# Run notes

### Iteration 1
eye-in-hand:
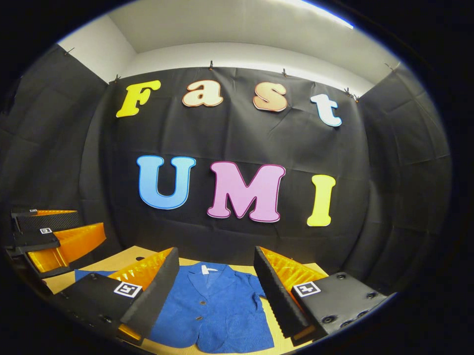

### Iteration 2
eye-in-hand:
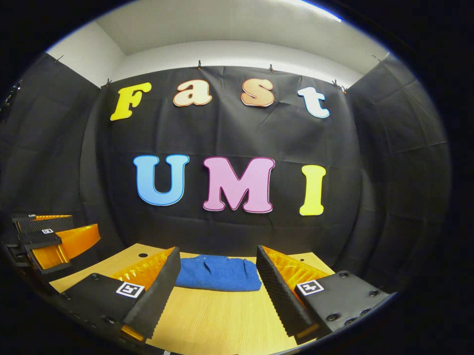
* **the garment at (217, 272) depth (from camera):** 23.4 in
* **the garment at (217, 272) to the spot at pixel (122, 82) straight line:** 60.4 in
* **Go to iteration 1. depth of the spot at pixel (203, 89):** 31.1 in
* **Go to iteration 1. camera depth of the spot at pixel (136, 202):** 28.5 in
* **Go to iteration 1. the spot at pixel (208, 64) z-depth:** 32.4 in
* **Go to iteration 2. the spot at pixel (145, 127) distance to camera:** 30.0 in
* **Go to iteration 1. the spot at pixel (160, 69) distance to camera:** 31.0 in
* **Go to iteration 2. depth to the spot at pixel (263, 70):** 33.2 in
